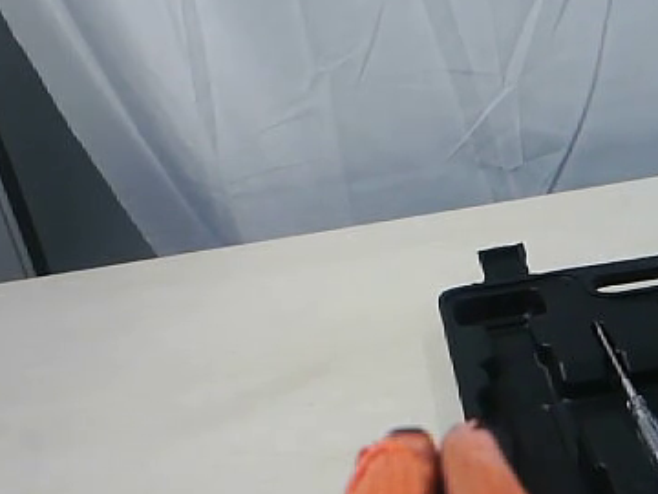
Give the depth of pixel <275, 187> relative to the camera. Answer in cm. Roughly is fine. approximately 75 cm
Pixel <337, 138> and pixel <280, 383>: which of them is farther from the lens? pixel <337, 138>
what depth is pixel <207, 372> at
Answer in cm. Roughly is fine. approximately 56 cm
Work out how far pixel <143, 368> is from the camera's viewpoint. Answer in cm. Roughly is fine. approximately 57 cm
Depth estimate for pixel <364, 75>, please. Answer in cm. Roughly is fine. approximately 70 cm
